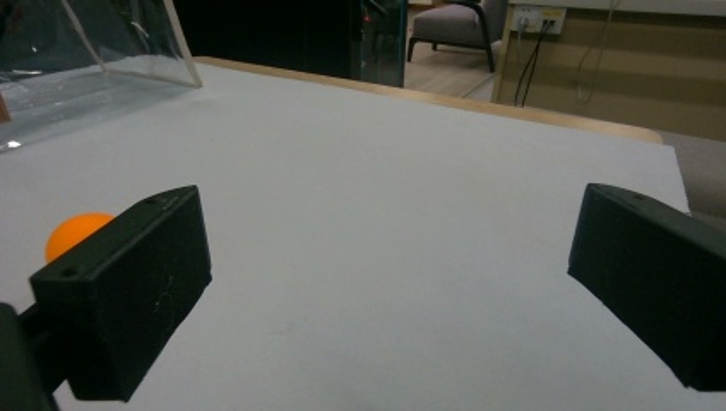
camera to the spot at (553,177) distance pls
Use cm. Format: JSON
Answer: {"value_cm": 28.4}
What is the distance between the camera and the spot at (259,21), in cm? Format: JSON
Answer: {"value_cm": 125.3}
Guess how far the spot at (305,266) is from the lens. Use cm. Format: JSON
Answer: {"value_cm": 21.4}
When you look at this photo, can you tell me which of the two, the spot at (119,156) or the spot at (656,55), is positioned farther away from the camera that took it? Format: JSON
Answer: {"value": "spot at (656,55)"}
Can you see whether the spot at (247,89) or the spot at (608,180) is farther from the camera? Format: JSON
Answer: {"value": "spot at (247,89)"}
